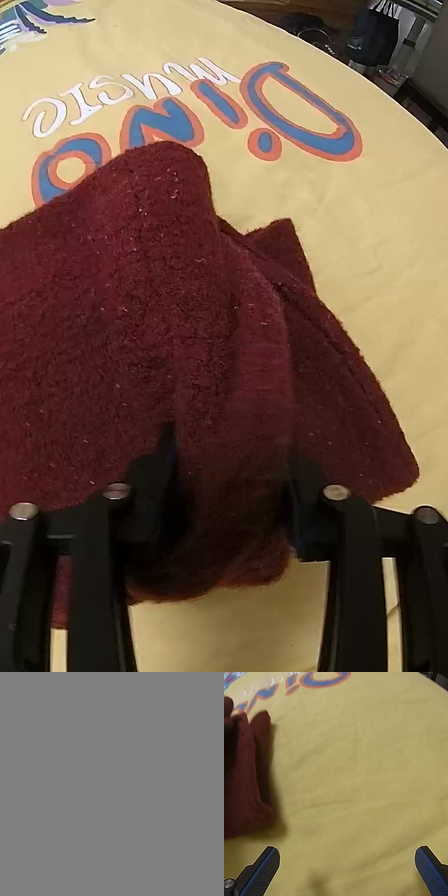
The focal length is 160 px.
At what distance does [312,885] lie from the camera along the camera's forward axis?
0.140m

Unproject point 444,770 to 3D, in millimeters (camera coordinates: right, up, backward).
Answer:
(134, 20, -171)

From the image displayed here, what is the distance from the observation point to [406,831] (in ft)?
0.480

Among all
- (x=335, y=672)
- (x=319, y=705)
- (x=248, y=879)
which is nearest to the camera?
(x=248, y=879)

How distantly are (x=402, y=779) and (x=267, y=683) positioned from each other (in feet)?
1.698

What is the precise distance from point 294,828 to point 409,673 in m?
0.450

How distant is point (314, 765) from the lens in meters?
0.206

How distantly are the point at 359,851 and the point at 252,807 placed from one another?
133 millimetres

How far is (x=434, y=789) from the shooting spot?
162 millimetres

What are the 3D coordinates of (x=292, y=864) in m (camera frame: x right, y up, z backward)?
(-0.047, -0.084, -0.153)

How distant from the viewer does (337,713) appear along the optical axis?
249 millimetres

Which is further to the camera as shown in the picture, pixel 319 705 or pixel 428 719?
pixel 319 705

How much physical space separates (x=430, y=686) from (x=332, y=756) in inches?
12.06

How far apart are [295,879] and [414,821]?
138 mm

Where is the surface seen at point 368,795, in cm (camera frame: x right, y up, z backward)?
(3.6, -1.3, -17.3)

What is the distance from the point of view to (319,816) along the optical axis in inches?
6.80

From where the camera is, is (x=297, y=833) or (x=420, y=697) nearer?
(x=297, y=833)

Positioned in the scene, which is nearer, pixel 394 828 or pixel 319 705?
pixel 394 828

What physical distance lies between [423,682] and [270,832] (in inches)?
16.86

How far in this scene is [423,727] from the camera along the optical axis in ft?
0.687

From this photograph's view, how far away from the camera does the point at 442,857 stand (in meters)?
0.124

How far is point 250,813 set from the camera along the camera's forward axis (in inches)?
7.01

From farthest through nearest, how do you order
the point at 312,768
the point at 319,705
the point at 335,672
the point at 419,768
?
the point at 335,672 → the point at 319,705 → the point at 312,768 → the point at 419,768
